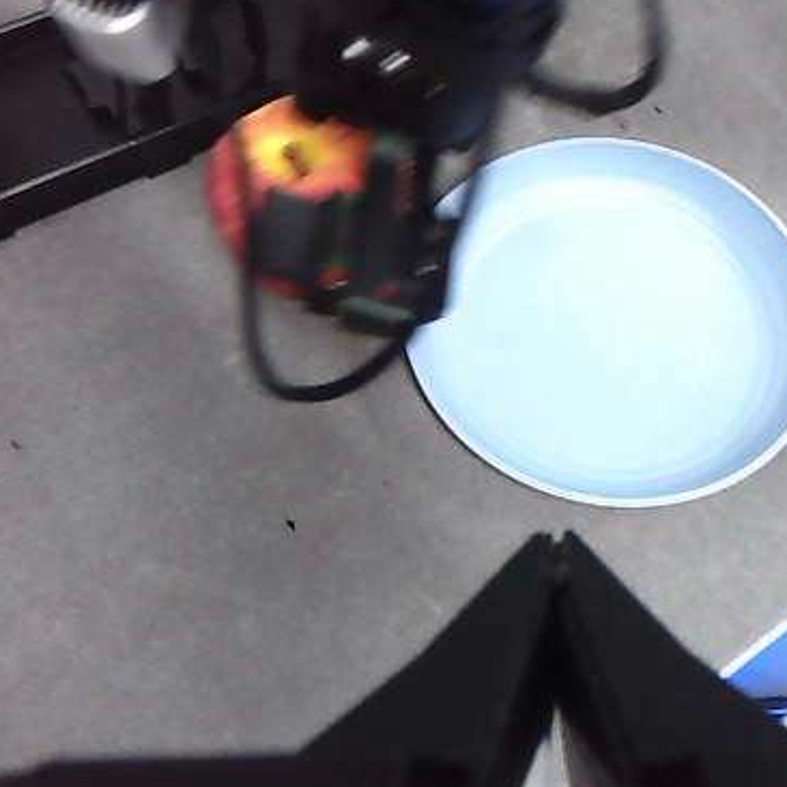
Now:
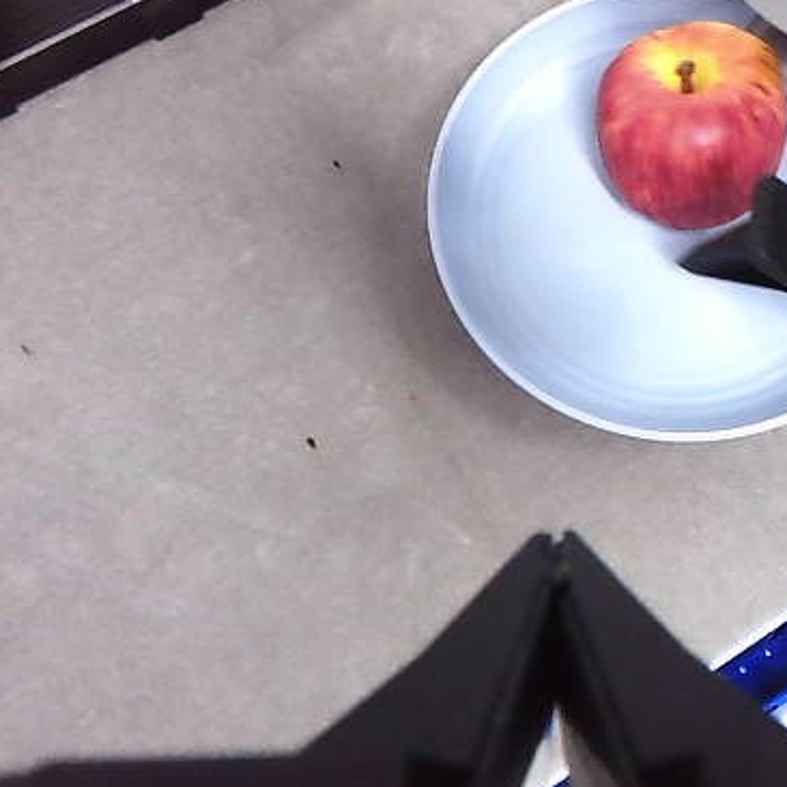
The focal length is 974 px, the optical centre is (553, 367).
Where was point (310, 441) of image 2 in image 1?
[290, 524]
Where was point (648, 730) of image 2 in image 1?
on the gripper
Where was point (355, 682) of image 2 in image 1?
hidden
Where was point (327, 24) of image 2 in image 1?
hidden
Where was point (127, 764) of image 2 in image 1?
on the gripper
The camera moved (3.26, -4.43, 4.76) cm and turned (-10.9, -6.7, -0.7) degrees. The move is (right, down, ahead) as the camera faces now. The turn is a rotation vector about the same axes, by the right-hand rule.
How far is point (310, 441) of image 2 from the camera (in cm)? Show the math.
Same point in image 1: (290, 524)
Lens distortion: small
With the camera's turn undone = (290, 524) rotated by (10.9, 6.7, 0.7) degrees = (411, 333)
Parallax in y = 333 - 441 = -108 px
Pixels from centre = 333 - 367 = -34 px
Depth = (focal length × move down - pixels from centre × move ahead) / parallax = (974 × (-4.43) - (-34) × 4.76) / (-108) = (-4314.82 - (-161.84)) / (-108) = -4152.98 / (-108) = 38.5 cm
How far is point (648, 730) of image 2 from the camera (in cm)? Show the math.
Same point in image 1: it moves with the camera, so can't triangulate
Depth ≈ 8.1 cm
